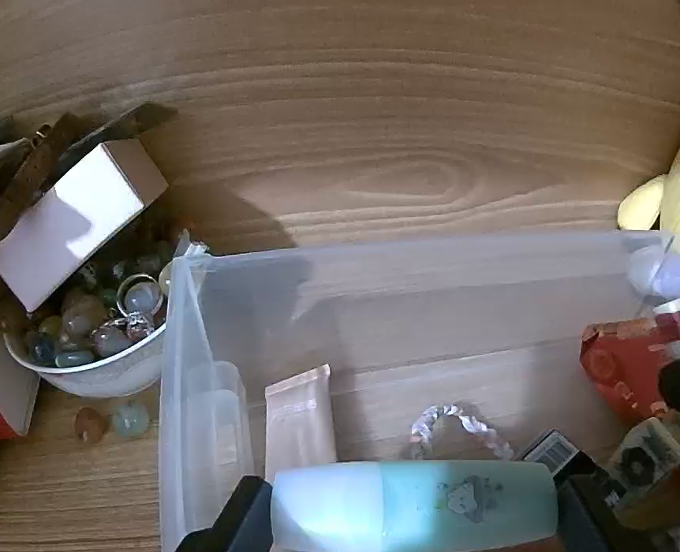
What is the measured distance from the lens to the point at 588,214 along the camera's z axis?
0.315 m

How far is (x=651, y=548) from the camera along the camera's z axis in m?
0.065

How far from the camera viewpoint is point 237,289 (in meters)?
0.195

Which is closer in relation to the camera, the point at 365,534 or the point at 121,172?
the point at 365,534

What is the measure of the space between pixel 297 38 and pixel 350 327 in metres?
0.146

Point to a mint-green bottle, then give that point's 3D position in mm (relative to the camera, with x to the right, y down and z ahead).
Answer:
[415,509], at (17, 54, 103)

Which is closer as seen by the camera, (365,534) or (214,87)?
(365,534)

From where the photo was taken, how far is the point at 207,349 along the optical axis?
200mm

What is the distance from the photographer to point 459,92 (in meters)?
0.253

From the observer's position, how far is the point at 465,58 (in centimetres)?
24.1

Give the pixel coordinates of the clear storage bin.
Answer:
(198, 355)

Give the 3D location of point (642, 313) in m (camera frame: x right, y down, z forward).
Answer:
(0.182, 0.017, 0.253)

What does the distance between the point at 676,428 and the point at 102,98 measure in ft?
1.043

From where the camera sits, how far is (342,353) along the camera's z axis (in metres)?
0.230

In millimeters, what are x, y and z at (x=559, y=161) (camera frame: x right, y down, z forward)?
(139, -80, 288)

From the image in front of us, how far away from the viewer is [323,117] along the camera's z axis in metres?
0.250

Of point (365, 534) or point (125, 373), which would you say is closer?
point (365, 534)

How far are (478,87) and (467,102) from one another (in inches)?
0.42

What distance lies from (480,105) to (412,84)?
0.043 m
